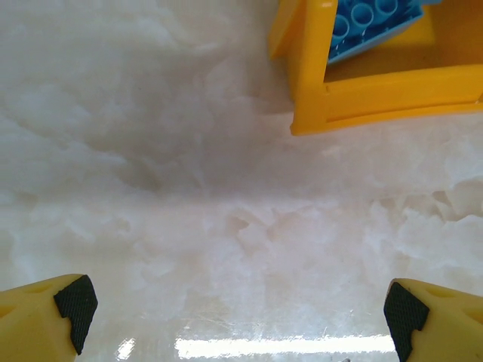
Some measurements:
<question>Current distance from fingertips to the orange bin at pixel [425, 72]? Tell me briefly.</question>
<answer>About 13.7 centimeters from the orange bin.</answer>
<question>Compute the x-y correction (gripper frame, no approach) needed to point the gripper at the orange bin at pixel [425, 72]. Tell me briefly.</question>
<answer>Shift 9.1 centimeters to the right and 5.8 centimeters up.</answer>
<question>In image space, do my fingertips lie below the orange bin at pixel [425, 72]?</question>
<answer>Yes.</answer>
